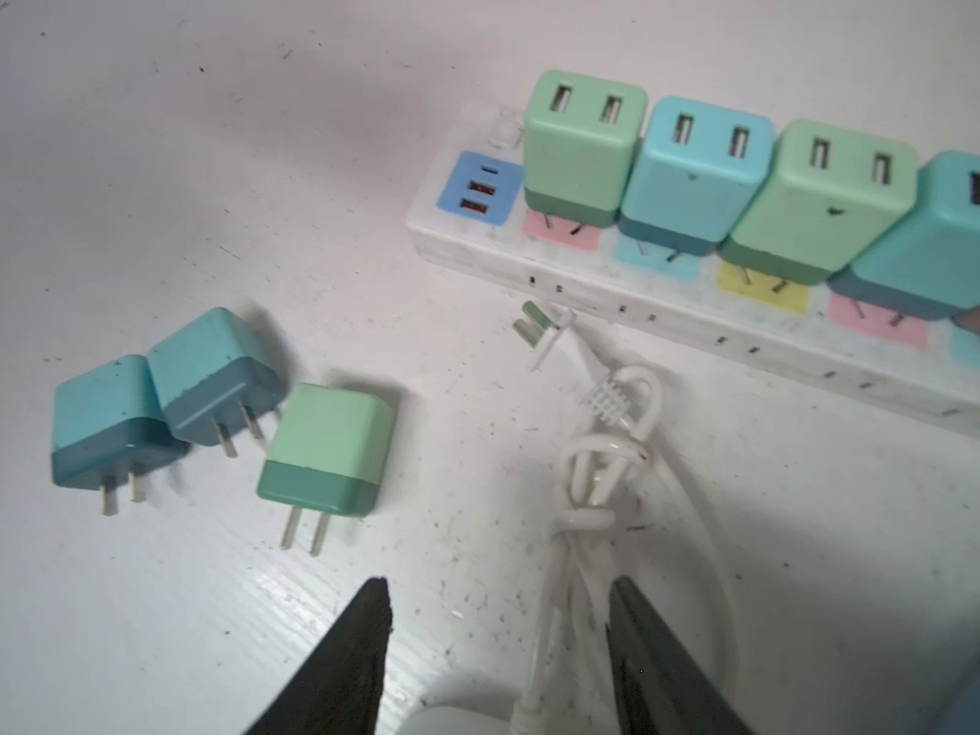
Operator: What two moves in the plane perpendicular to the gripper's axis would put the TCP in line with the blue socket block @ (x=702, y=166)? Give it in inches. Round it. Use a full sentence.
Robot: Aligning the claw with the blue socket block @ (x=702, y=166) in the gripper's frame takes 3 inches right and 3 inches up.
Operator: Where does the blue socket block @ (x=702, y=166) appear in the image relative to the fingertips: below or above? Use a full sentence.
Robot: The blue socket block @ (x=702, y=166) appears above the fingertips in the image.
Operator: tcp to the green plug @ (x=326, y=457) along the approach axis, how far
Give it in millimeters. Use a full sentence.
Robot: In the gripper's forward direction, the gap from the tips to the green plug @ (x=326, y=457) measures 68 millimeters.
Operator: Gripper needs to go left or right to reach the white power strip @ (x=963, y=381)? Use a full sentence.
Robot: To bring the tool in line with the white power strip @ (x=963, y=381), nudge it right.
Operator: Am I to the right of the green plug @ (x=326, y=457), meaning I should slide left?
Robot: Yes.
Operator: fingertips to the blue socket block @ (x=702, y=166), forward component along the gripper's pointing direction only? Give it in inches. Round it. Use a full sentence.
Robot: Depth-wise, along the approach, the blue socket block @ (x=702, y=166) lies in front of the fingers by 3 inches.
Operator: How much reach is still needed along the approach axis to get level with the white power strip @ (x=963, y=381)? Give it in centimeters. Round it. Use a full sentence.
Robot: Projected onto the approach axis, the distance from the fingertips to the white power strip @ (x=963, y=381) comes to 7 centimeters.
